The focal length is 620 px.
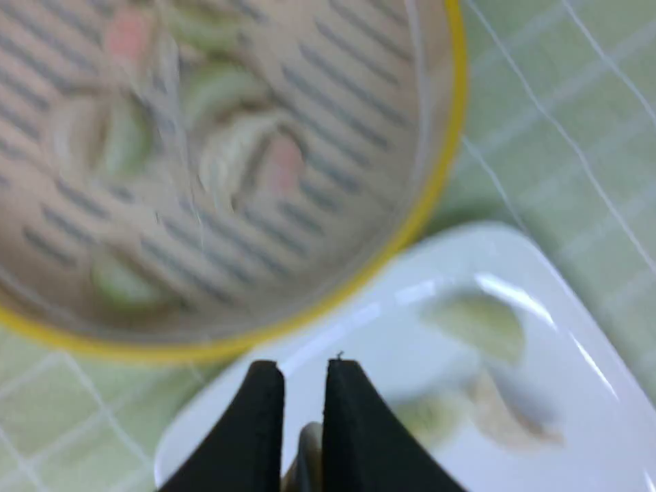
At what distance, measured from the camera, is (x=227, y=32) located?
28.1 cm

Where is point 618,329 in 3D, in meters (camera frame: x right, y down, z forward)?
(0.156, 0.045, 0.344)

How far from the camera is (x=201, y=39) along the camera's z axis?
27.7 cm

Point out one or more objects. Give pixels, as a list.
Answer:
- dumpling [296,457]

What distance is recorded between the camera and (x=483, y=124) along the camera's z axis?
33.0cm

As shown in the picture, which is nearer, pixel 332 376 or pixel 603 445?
pixel 332 376

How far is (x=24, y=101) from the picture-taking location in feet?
0.876

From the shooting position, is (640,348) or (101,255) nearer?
(101,255)

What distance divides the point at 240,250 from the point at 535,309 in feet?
0.499

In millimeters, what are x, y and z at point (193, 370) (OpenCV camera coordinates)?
(-69, 64, 313)

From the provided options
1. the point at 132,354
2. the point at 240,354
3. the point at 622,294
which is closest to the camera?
the point at 132,354

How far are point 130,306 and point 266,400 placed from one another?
0.189 meters

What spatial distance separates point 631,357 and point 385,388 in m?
0.137

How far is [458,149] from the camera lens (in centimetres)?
32.6

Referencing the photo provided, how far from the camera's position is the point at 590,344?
0.321 meters

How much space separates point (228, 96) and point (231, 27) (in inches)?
1.20

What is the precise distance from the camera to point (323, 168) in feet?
0.962

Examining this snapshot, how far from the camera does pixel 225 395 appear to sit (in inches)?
11.69
